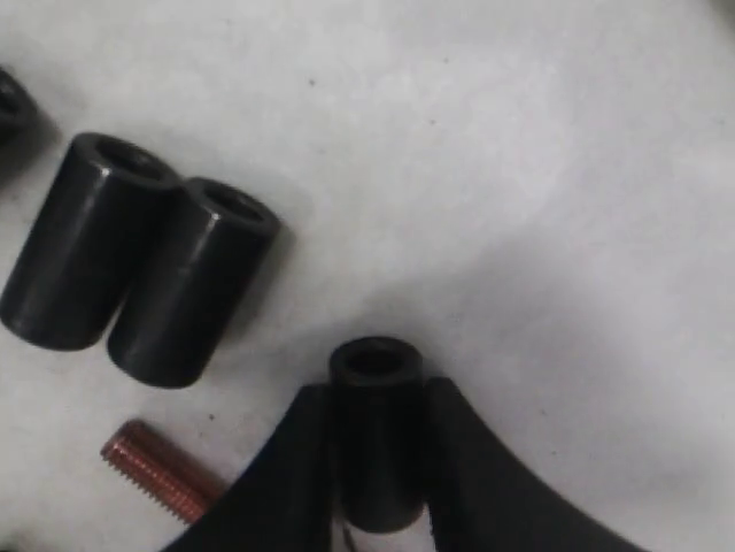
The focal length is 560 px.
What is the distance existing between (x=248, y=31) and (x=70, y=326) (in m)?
0.060

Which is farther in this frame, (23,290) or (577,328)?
(577,328)

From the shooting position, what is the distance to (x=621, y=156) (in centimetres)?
11.1

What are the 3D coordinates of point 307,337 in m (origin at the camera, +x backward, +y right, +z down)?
(-0.124, -0.014, 0.019)

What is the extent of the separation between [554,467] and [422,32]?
0.106 meters

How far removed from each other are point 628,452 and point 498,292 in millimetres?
56

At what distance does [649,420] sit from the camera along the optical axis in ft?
0.444

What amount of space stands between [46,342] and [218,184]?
0.133 feet

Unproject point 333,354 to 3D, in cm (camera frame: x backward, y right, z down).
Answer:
(-11.2, -0.8, 2.0)

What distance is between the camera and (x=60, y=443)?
0.434ft

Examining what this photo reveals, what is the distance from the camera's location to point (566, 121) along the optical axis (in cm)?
10.8

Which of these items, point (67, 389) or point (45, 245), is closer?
point (45, 245)

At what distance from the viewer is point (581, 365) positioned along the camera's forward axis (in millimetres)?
129

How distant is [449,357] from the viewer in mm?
127

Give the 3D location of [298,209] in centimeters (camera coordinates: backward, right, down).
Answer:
(-11.3, -1.5, -0.8)

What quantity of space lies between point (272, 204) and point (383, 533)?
0.068 meters

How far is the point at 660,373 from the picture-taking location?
13.0cm

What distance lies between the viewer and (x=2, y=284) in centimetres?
11.6

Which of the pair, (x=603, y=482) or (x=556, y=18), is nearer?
(x=556, y=18)

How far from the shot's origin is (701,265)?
120 millimetres

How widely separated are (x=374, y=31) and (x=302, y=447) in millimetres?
72
